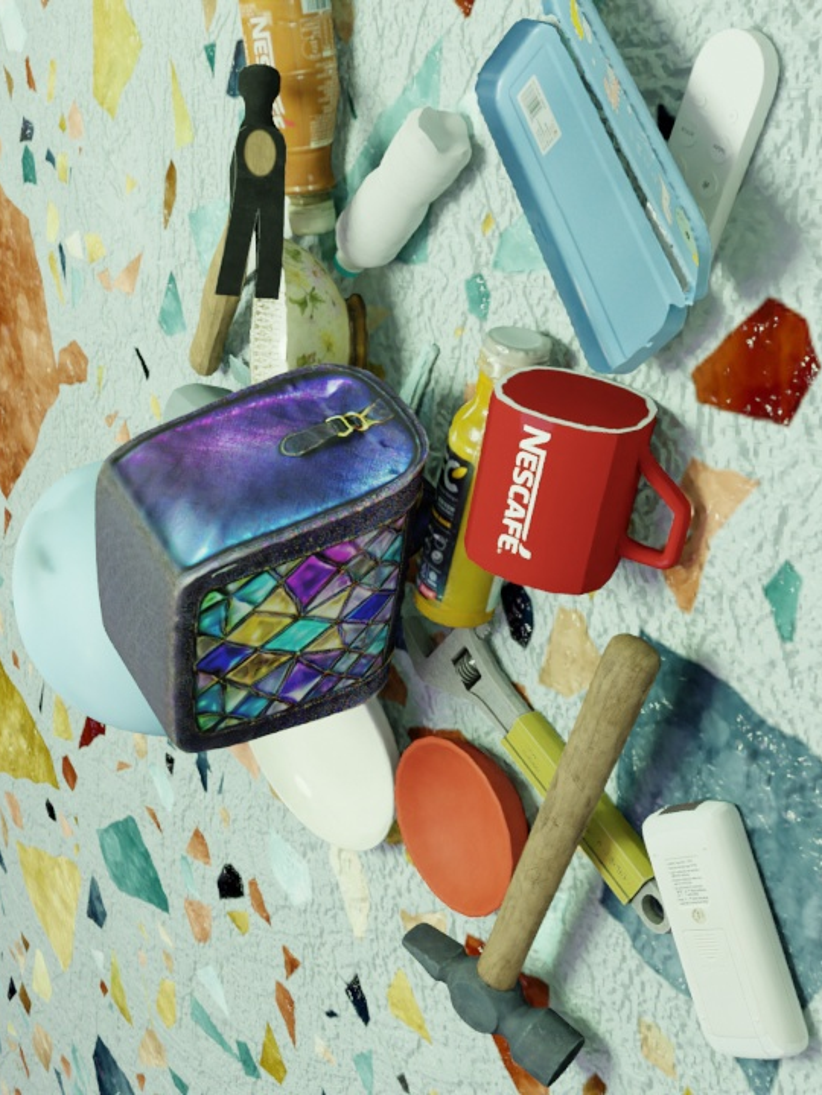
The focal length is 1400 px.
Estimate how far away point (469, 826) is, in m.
0.910
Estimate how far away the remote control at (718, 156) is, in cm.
68.2
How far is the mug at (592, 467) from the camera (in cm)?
75.0
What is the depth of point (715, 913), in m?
0.743
